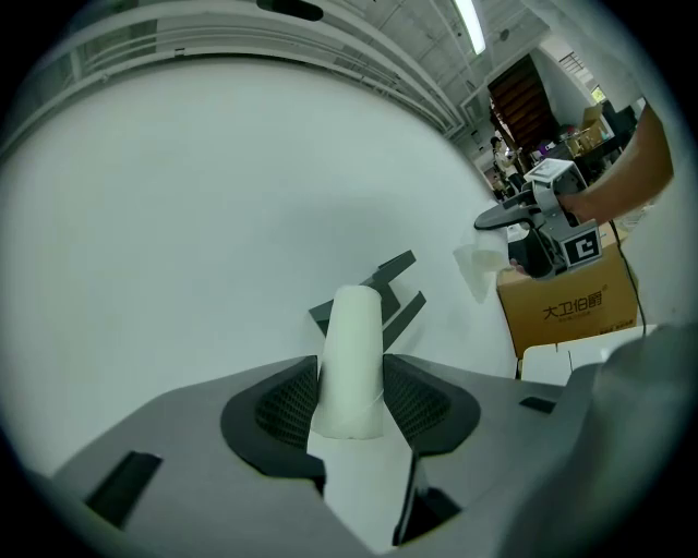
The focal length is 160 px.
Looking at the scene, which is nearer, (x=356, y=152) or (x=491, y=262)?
(x=491, y=262)

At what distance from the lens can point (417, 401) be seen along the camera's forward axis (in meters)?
0.062

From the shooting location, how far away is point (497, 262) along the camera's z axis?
219 millimetres

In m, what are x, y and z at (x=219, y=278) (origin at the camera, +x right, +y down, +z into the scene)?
(-0.181, 0.005, 0.193)

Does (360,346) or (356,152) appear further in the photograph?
(356,152)

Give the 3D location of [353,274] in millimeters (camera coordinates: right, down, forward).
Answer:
(7, -2, 304)

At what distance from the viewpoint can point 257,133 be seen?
0.298 meters

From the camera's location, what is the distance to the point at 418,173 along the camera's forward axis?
65.7cm

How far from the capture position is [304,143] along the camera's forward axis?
14.14 inches

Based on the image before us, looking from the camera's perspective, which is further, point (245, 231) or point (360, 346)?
point (245, 231)

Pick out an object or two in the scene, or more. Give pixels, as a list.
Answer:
- holder (376, 287)

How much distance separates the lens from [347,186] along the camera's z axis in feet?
1.213

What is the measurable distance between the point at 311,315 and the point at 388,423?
261 millimetres

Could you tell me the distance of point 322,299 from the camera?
0.260 m

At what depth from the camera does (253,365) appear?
7.25 inches

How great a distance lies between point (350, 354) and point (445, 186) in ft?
3.551

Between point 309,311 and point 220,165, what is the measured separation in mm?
330

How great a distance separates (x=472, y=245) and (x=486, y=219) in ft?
0.162
